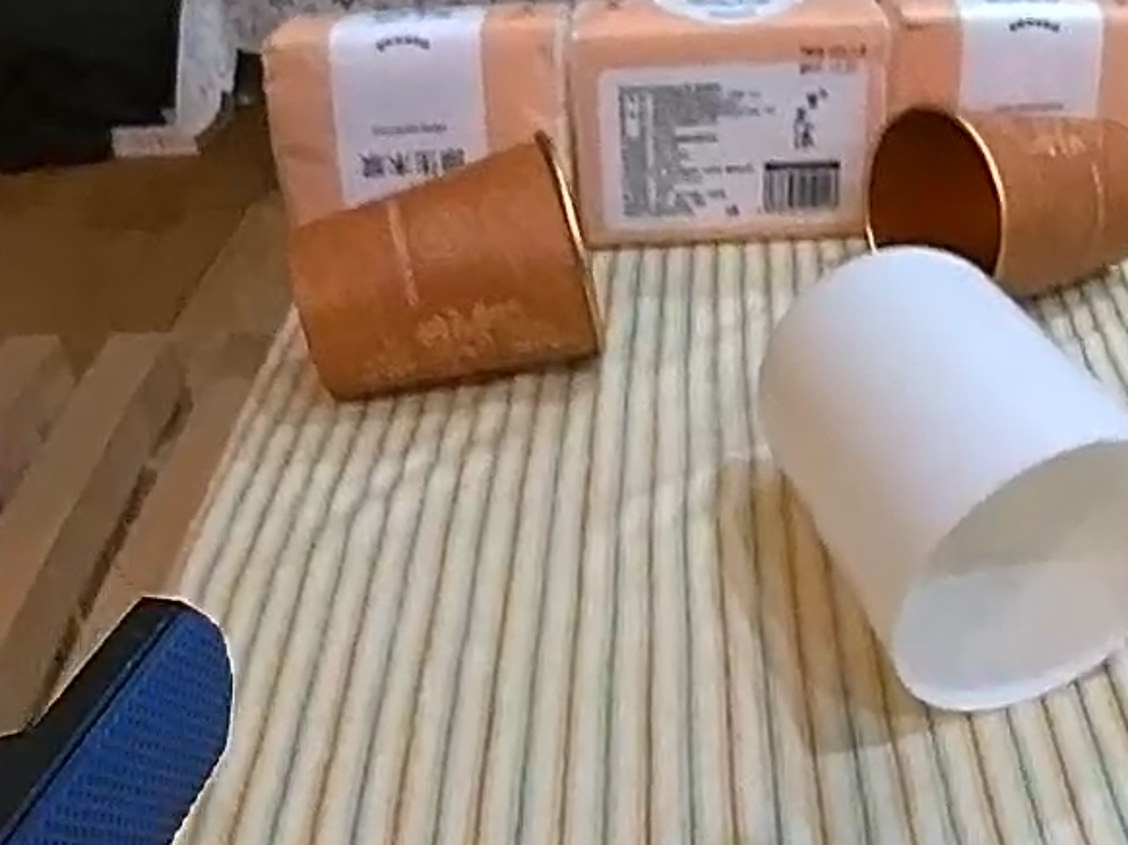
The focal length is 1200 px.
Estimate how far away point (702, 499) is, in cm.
31.6
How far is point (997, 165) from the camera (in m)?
0.356
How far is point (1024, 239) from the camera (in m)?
0.361
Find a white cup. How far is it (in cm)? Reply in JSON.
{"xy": [1001, 516], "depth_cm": 22.1}
